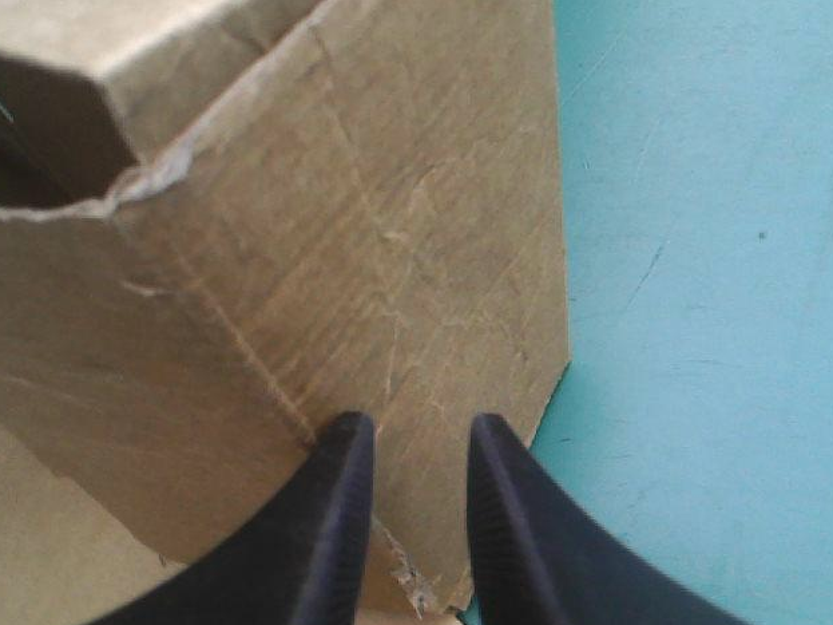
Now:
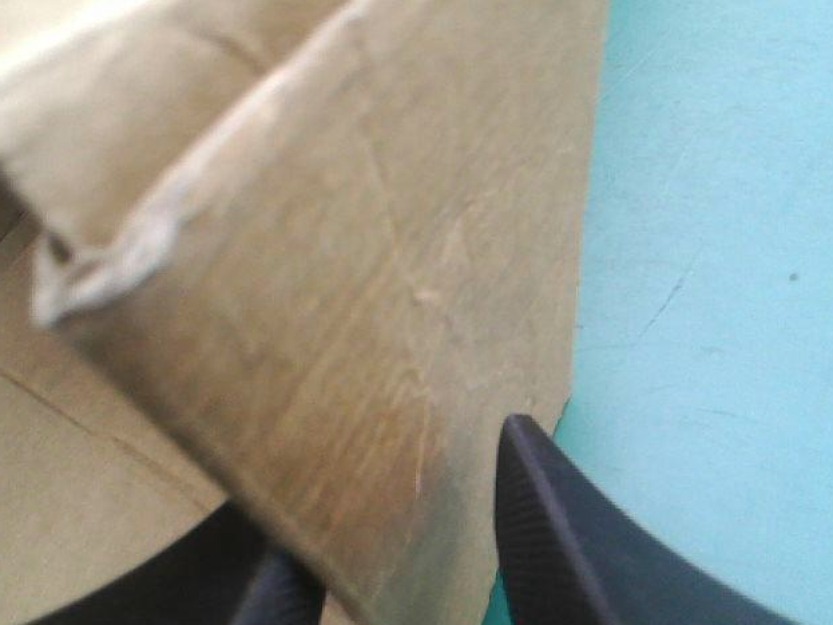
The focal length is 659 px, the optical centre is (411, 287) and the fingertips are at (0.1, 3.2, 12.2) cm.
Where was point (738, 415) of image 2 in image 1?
[725, 362]
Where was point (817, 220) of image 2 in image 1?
[777, 183]
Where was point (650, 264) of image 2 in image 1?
[631, 238]
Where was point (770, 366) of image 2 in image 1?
[750, 316]
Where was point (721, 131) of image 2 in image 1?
[681, 113]
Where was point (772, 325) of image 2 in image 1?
[747, 280]
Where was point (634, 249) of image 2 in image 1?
[615, 226]
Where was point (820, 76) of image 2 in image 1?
[766, 55]
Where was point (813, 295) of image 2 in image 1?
[782, 248]
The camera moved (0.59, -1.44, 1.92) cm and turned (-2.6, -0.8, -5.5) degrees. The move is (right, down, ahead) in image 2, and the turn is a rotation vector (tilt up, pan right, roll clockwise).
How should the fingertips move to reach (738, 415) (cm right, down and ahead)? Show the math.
Same point in image 1: (725, 362)
Lens distortion: small
With the camera's turn undone = (725, 362) rotated by (2.6, 0.8, 5.5) degrees = (727, 362)
Parallax in y = 362 - 415 = -53 px
Pixels from centre = 362 - 287 = 75 px
Depth = (focal length * move down - pixels from centre * move ahead) / parallax = (659 * (-1.44) - 75 * 1.92) / (-53) = (-948.96 - 144) / (-53) = -1092.96 / (-53) = 20.6 cm
Right of the camera = (x - centre x) * depth / focal length = (738 - 411) * 20.6 / 659 = 10.2 cm
Down from the camera = (y - centre y) * depth / focal length = (415 - 287) * 20.6 / 659 = 4.0 cm
Offset = (right, down, depth) - fingertips = (10.2, 4.0, 20.6) - (0.1, 3.2, 12.2) = (10.1, 0.8, 8.4) cm
Would closing now pinch that exact spot? no
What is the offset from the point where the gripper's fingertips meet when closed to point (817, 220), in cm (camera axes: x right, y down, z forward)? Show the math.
Same point in image 1: (777, 183)
Lens distortion: small
With the camera's turn undone = (777, 183) rotated by (2.6, 0.8, 5.5) degrees = (802, 188)
Parallax in y = 188 - 220 = -32 px
Pixels from centre = 188 - 287 = -99 px
Depth = (focal length * move down - pixels from centre * move ahead) / parallax = (659 * (-1.44) - (-99) * 1.92) / (-32) = (-948.96 - (-190.08)) / (-32) = -758.88 / (-32) = 23.7 cm
Right of the camera ~ 14.4 cm
Down from the camera ~ -2.4 cm
Offset = (right, down, depth) - fingertips = (14.4, -2.4, 23.7) - (0.1, 3.2, 12.2) = (14.3, -5.6, 11.5) cm
Would closing now pinch that exact spot? no
